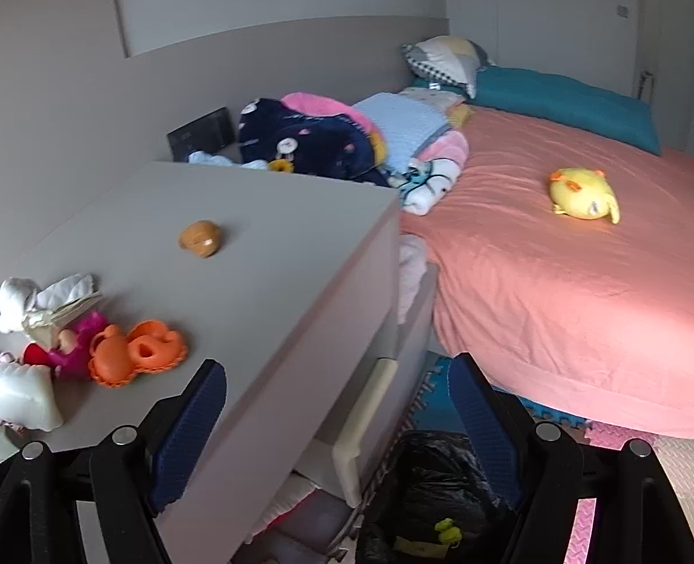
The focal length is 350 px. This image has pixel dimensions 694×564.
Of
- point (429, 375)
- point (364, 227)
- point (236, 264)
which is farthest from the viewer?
point (429, 375)

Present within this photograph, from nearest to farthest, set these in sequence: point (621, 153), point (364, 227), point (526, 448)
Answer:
point (526, 448), point (364, 227), point (621, 153)

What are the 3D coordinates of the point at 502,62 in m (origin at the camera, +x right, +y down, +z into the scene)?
(1.227, -1.685, 2.166)

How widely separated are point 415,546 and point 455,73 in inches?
73.98

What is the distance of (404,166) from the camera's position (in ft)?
2.717

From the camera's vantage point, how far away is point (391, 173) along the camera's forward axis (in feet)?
2.757

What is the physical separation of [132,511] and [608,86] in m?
3.168

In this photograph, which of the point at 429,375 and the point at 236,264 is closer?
the point at 236,264

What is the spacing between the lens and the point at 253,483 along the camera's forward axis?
0.263m

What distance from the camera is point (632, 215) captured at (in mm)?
804

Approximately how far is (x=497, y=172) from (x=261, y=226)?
90.1 cm

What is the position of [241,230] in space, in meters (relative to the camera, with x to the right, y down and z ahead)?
(-0.113, -0.054, 0.364)

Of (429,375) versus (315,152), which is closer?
(315,152)

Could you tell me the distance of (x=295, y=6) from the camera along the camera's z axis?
77.7cm

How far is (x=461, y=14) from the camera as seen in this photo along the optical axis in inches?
79.99

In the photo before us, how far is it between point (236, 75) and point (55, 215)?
1.673 feet

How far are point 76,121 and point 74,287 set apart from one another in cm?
34.7

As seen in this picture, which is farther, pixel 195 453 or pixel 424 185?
pixel 424 185

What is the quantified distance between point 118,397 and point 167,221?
9.87 inches

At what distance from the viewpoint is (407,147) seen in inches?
33.29

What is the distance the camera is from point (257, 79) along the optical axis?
759mm

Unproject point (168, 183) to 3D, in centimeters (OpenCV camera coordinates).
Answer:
(-27.9, -15.4, 49.0)

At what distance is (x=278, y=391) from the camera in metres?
0.261
